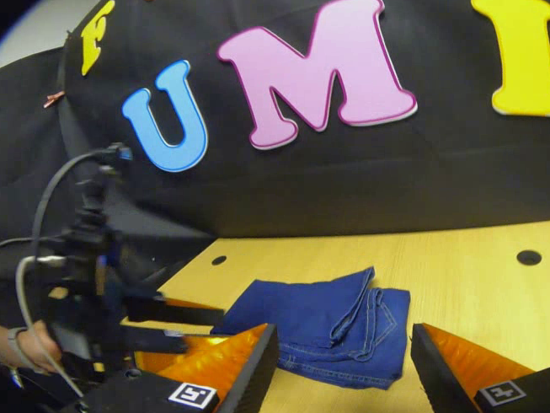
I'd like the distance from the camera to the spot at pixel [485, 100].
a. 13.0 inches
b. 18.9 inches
a. 13.0 inches
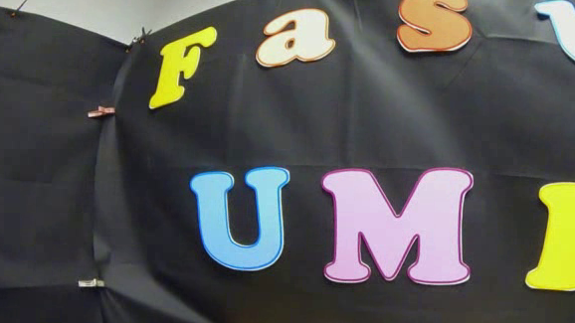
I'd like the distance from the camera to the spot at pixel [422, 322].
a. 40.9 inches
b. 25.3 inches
b. 25.3 inches
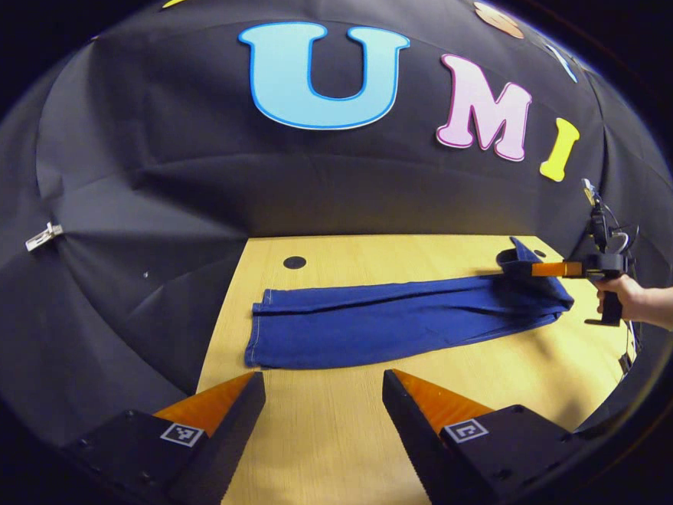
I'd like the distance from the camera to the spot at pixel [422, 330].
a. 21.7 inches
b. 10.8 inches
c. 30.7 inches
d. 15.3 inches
d. 15.3 inches
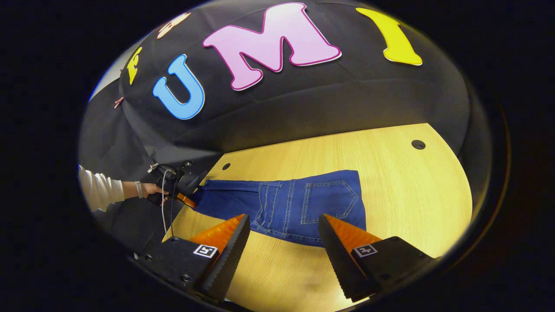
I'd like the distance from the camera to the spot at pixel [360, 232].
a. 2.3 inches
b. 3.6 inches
b. 3.6 inches
